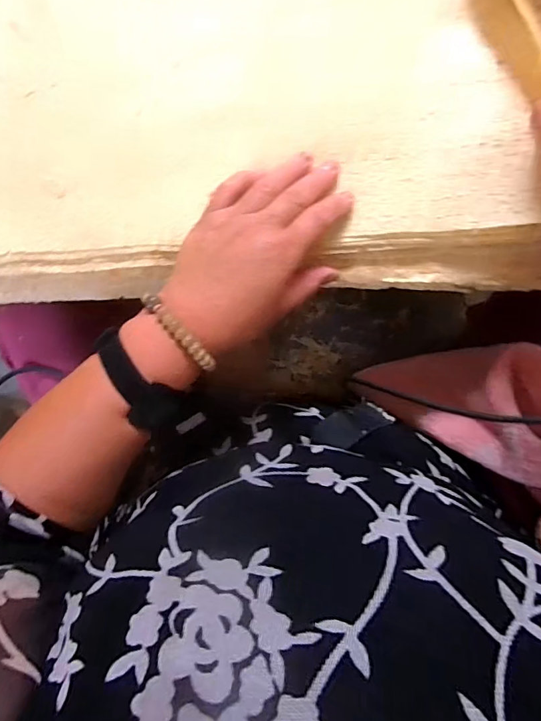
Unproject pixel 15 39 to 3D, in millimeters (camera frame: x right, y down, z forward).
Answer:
(-223, -284, 324)

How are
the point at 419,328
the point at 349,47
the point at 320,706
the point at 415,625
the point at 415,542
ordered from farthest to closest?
the point at 419,328, the point at 349,47, the point at 415,542, the point at 415,625, the point at 320,706

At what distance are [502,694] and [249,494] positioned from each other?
147 mm

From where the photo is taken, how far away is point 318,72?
1.144 ft

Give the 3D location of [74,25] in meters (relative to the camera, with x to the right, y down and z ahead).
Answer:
(-0.168, -0.291, 0.328)

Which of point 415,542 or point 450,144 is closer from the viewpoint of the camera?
point 415,542

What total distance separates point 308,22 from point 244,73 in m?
0.06

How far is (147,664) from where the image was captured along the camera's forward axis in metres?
0.20

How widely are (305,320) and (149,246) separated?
555 millimetres

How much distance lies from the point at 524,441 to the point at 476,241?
0.18 meters

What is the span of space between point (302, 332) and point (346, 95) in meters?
0.54

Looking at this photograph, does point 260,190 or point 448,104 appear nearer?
point 260,190

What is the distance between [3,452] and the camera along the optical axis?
0.999 feet

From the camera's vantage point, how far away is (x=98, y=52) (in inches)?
13.11

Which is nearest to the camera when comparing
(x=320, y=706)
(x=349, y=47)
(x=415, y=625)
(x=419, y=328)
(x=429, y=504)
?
(x=320, y=706)

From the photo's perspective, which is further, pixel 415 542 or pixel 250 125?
pixel 250 125

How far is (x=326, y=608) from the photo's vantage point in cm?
23.1

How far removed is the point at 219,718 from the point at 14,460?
204 millimetres

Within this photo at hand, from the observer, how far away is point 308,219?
1.056 ft

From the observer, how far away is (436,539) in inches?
10.83

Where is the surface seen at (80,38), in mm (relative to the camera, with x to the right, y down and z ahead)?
(-164, -280, 330)

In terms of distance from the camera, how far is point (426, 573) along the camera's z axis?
25.0cm

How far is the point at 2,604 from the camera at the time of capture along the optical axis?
9.65 inches
